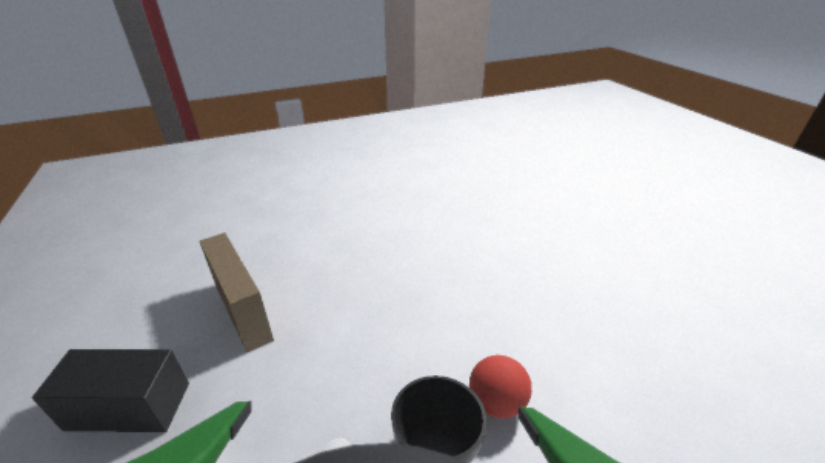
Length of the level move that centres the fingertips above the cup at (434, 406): 10.9 centimeters
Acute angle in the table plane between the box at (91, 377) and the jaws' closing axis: 1°
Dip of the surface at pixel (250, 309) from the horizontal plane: 90°
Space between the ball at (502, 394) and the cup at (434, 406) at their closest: 1.3 centimeters
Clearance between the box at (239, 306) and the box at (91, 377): 6.4 centimeters
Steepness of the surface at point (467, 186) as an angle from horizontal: 0°
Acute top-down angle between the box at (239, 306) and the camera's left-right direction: 55°
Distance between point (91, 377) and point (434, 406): 31.4 centimeters
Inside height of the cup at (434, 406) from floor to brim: 5.1 centimeters
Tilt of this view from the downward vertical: 56°
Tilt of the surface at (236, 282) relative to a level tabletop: 0°
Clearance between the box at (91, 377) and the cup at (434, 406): 21.4 centimeters
